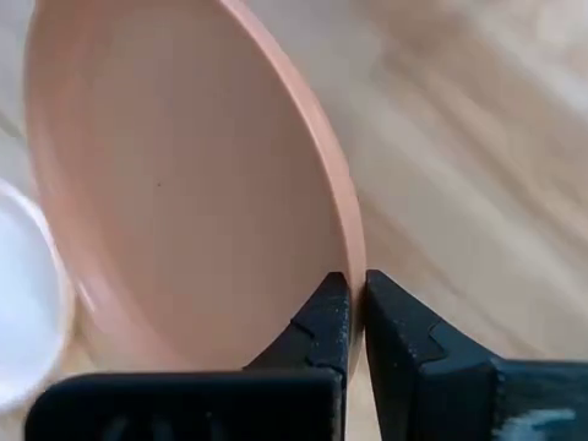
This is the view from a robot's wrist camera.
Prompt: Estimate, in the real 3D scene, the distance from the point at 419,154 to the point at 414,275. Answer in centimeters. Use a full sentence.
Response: Between the point at 419,154 and the point at 414,275, the distance is 7.3 centimeters.

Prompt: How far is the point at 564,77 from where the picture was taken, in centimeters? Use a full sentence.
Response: The point at 564,77 lies at roughly 20.9 centimeters from the camera.

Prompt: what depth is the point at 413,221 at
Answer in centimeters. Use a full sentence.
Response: The point at 413,221 lies at roughly 23.8 centimeters from the camera.

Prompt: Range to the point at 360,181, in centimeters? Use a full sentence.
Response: In this image, the depth of the point at 360,181 is roughly 24.6 centimeters.

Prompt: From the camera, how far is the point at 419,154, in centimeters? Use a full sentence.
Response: The camera's distance to the point at 419,154 comes out to 23.5 centimeters.

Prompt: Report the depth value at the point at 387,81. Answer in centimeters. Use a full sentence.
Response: In this image, the depth of the point at 387,81 is roughly 23.7 centimeters.

